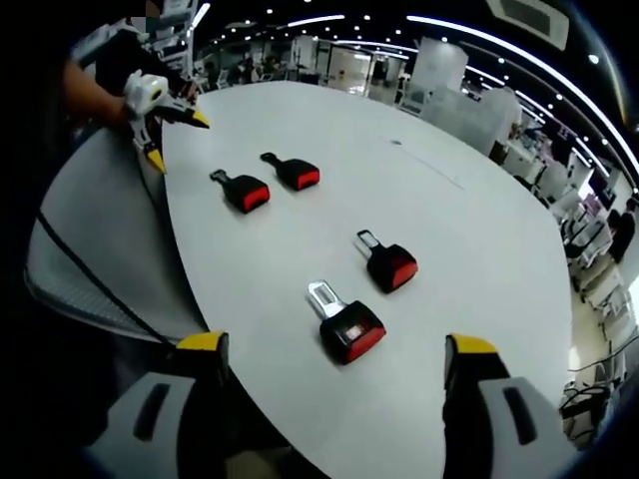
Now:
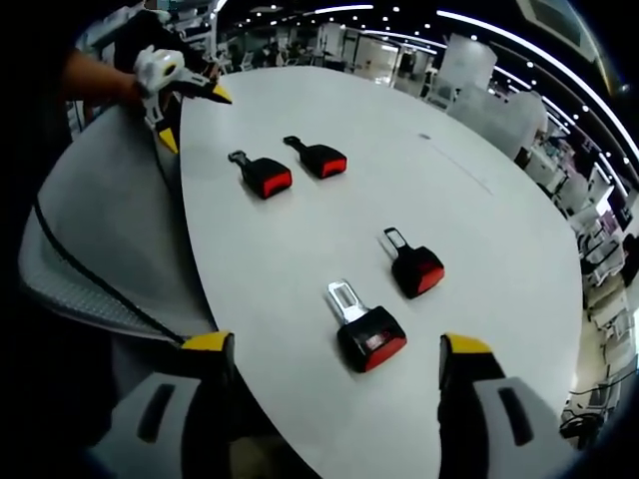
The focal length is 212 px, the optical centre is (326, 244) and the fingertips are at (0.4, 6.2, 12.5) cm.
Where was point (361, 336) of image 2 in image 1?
[342, 329]
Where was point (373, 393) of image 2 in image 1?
[359, 383]
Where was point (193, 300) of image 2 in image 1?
[184, 305]
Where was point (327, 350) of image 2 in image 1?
[312, 345]
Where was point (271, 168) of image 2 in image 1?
[249, 184]
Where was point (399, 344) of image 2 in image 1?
[378, 334]
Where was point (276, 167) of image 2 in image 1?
[254, 182]
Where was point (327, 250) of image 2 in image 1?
[306, 255]
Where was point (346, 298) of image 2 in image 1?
[326, 296]
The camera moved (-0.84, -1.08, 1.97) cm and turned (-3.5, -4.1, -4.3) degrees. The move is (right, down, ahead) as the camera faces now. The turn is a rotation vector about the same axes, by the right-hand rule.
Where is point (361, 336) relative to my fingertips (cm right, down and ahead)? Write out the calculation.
In image 1: (342, 329)
Lens distortion: too large to triangulate
Depth by eye ≈ 16.0 cm
Right of the camera ≈ 2.9 cm
Down from the camera ≈ 7.6 cm
From the fingertips = (right, down, depth) - fingertips = (2.9, 7.6, 16.0) - (0.4, 6.2, 12.5) = (2.5, 1.4, 3.5) cm
Is that point where the fingertips would close? no
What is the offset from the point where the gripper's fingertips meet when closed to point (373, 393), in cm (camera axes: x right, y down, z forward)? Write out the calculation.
In image 1: (359, 383)
Lens distortion: too large to triangulate
Depth by eye ≈ 15.0 cm
Right of the camera ≈ 4.2 cm
Down from the camera ≈ 13.2 cm
From the fingertips = (right, down, depth) - fingertips = (4.2, 13.2, 15.0) - (0.4, 6.2, 12.5) = (3.8, 7.0, 2.5) cm
Is that point where the fingertips would close? no
